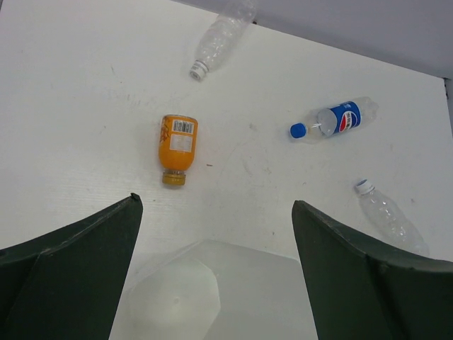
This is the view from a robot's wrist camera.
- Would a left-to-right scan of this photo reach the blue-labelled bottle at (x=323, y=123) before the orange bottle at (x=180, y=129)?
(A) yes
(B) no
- (B)
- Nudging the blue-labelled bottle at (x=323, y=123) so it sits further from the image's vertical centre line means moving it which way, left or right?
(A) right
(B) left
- (A)
